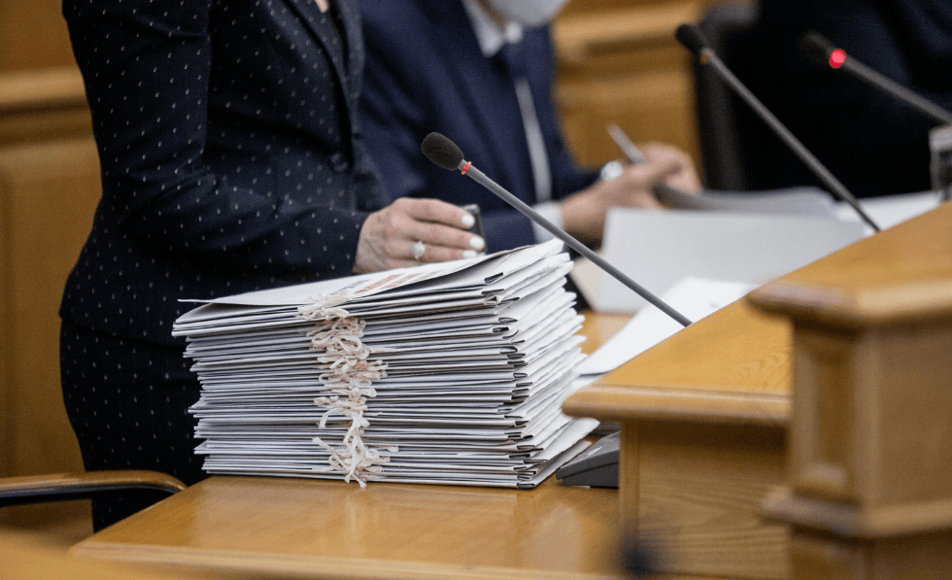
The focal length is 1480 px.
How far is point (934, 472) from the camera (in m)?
0.899
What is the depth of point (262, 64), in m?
1.347
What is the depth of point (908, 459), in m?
0.893
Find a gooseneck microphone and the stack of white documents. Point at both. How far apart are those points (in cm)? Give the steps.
Gooseneck microphone: pixel (458, 162), depth ≈ 120.9 cm
Stack of white documents: pixel (394, 375), depth ≈ 118.4 cm
Difference across the image ≈ 17.9 cm
Depth difference = 120.9 - 118.4 = 2.5 cm
Distance = √(difference across the image² + depth difference²) = √(17.9² + 2.5²) = 18.1 cm
